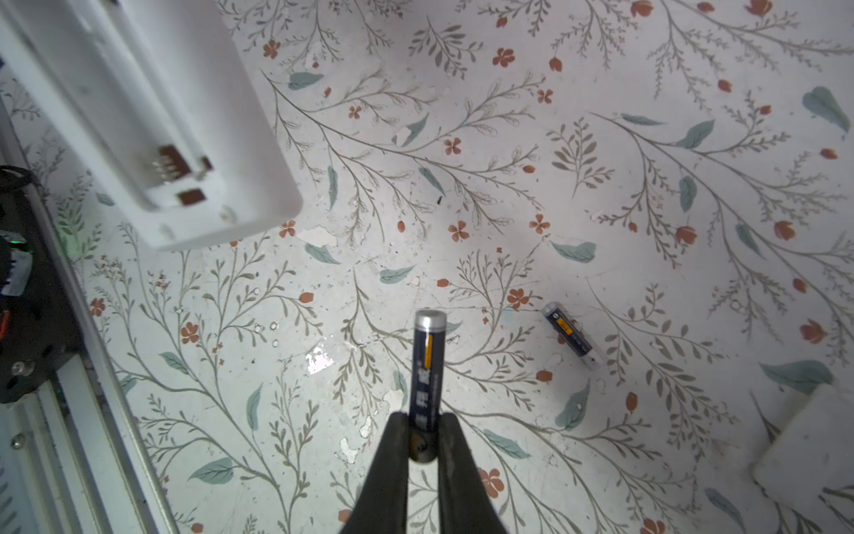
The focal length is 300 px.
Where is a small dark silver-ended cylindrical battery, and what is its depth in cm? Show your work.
Pixel: (431, 319)
Opposite edges: (421, 462), (431, 309)
Apparent size = sqrt((431 - 421)**2 + (462 - 309)**2) = 153 px
True size ~ 4.4 cm
Depth = focal length * true size / apparent size = 300 * 4.4 / 153 = 8.6 cm
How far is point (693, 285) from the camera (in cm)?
18.2
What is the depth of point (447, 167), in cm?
22.2
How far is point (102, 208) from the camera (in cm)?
26.5
